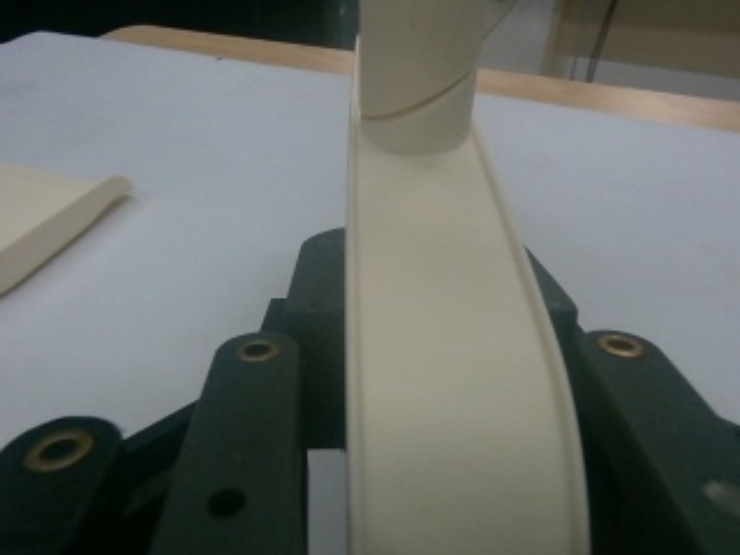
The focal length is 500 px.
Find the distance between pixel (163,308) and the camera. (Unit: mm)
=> About 194 millimeters.
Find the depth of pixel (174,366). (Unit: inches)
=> About 6.8 inches.
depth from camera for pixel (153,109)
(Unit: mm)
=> About 328 millimeters.
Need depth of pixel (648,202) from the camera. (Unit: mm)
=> About 239 millimeters.
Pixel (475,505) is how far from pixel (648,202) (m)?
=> About 0.226 meters.
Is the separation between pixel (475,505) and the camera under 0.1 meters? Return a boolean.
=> True
